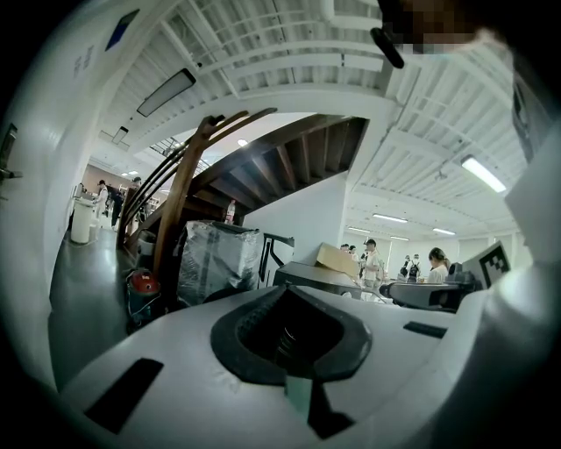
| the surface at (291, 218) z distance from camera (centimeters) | 231.0 |
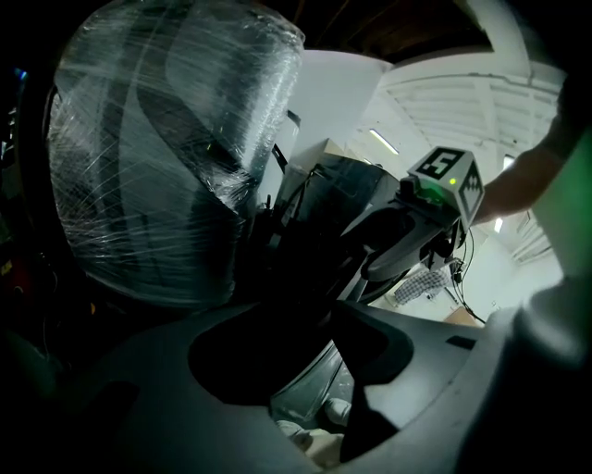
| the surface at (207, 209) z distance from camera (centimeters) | 25.8 |
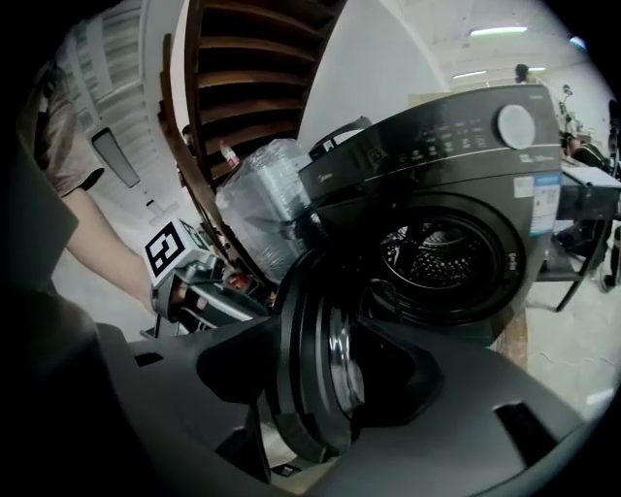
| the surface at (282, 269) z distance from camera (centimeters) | 87.7 |
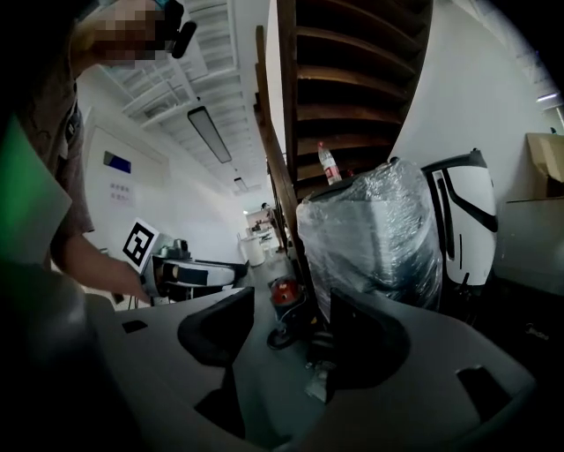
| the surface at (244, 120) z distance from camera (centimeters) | 165.2 |
